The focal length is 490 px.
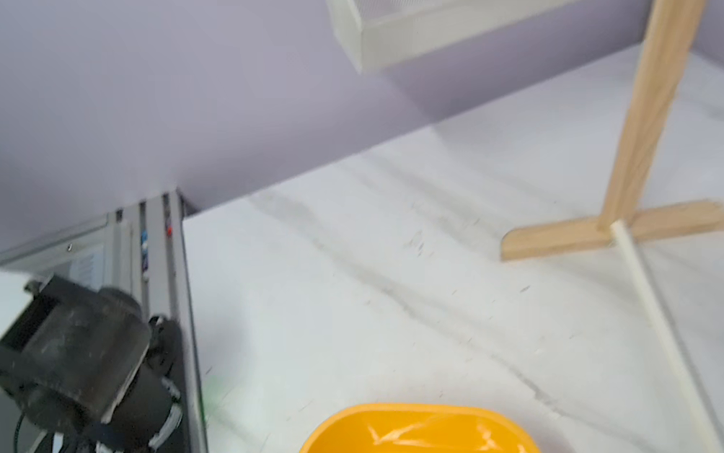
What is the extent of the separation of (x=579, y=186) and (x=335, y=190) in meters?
0.283

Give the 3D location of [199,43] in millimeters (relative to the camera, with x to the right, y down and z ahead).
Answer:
(-171, -179, 576)

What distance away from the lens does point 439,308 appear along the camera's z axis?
45.0 centimetres

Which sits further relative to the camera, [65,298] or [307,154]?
[307,154]

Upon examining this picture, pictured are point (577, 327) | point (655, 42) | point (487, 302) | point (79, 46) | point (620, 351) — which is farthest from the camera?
point (79, 46)

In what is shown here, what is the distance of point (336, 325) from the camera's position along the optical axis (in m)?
0.464

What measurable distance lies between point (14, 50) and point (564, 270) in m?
0.571

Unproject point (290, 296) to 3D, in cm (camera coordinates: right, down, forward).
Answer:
(-7.1, 6.9, 50.4)

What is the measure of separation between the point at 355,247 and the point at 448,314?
135 millimetres

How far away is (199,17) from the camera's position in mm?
561

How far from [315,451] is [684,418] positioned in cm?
27.5

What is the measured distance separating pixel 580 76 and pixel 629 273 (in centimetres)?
33.2

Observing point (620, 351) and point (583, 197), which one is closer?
point (620, 351)

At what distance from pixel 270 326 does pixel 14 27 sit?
358 mm

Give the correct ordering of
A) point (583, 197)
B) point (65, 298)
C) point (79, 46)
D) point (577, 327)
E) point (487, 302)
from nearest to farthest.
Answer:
point (65, 298), point (577, 327), point (487, 302), point (583, 197), point (79, 46)

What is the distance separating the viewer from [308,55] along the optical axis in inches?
24.05

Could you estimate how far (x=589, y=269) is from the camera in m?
0.441

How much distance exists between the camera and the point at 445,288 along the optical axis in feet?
1.526

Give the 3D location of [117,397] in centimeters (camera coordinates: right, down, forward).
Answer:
(-16.7, 11.2, 34.6)

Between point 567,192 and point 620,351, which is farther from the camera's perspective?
point 567,192

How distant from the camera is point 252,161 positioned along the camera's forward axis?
676 mm

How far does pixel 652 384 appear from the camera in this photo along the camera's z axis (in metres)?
0.351

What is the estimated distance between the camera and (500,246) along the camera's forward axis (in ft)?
1.594
